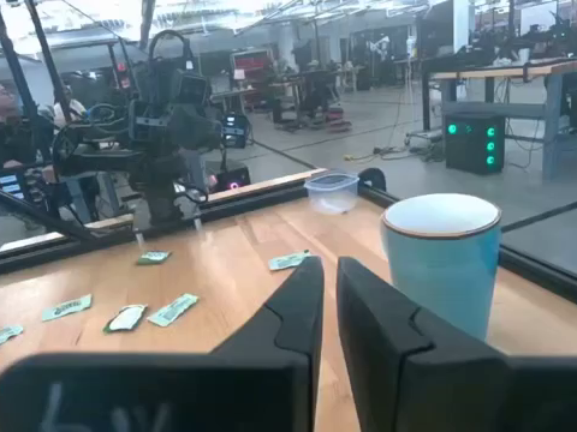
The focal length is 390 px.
distance from camera to the spot at pixel column 524, row 153 (feet)	11
line length the spot at pixel column 422, row 112 to the spot at pixel column 509, row 121 (feet)	4
closer to camera (the spot at pixel column 319, row 109 vs the spot at pixel column 471, row 96)	spot at pixel column 471, row 96
less depth (the spot at pixel column 422, row 112 vs the spot at pixel column 509, row 121)	spot at pixel column 509, row 121
point-to-point distance the spot at pixel column 533, row 204–the spot at pixel column 319, row 109 (feet)	10
the spot at pixel column 471, row 96 distance from the spot at pixel column 531, row 106 (feet)	2
farther from camera (the spot at pixel column 533, row 204 vs the spot at pixel column 531, row 106)	spot at pixel column 531, row 106
